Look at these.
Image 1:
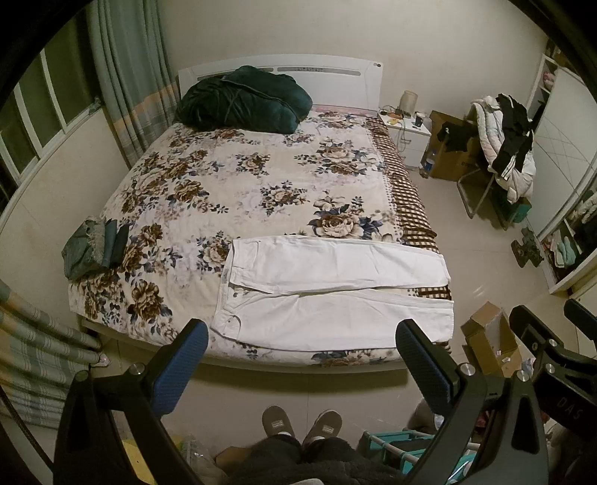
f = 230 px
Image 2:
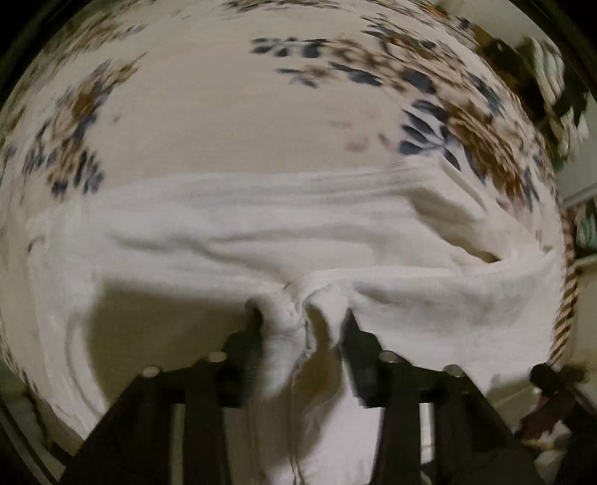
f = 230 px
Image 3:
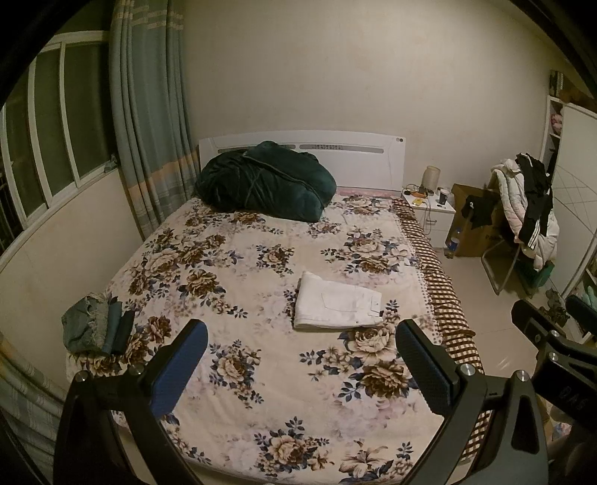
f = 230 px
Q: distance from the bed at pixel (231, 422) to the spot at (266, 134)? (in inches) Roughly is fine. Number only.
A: 74
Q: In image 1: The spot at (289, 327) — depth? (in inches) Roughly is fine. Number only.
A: 27
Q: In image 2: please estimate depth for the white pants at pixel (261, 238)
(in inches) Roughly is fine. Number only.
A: 4
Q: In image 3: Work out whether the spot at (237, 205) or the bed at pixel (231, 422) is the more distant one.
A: spot at (237, 205)
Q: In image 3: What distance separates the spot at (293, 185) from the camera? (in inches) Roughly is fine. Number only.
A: 54
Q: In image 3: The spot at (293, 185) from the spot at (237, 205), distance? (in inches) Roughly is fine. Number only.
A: 15
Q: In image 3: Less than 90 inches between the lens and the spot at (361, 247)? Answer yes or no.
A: Yes
